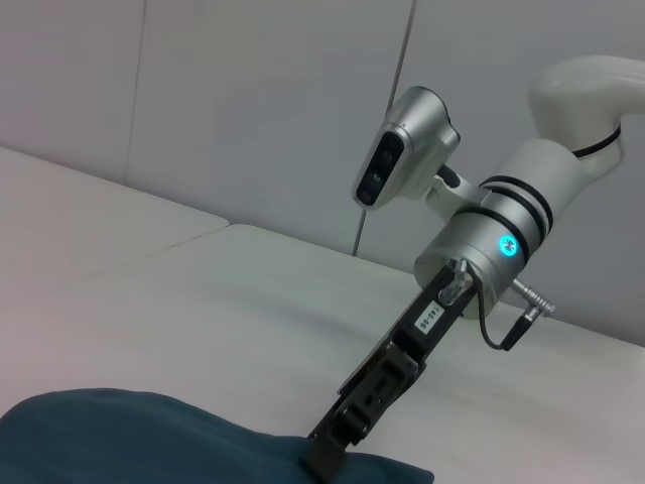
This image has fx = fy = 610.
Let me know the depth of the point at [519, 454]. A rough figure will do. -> 470 mm
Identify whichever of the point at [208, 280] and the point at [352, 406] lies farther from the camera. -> The point at [208, 280]
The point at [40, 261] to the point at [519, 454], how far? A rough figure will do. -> 476 mm
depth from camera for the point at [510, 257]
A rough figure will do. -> 424 mm
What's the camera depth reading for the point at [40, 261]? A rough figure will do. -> 619 mm
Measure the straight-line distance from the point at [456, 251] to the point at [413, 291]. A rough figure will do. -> 365 mm
